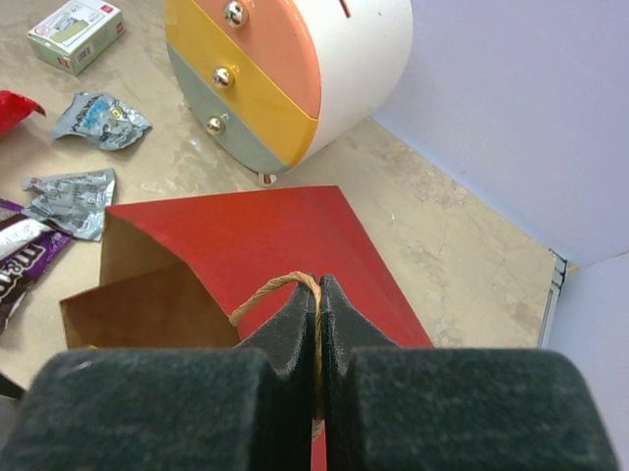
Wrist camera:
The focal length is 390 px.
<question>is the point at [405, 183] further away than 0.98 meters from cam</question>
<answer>No.</answer>
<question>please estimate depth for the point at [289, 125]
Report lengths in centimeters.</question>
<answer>Somewhere near 38.8 centimeters.</answer>
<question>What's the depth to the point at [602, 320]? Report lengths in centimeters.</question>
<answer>I'd say 56.3 centimeters.</answer>
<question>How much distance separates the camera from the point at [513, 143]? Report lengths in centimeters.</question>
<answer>Maybe 57.3 centimeters.</answer>
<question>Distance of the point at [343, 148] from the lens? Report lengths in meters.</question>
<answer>Somewhere near 0.601 meters.</answer>
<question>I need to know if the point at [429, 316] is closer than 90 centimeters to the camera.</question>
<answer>Yes.</answer>
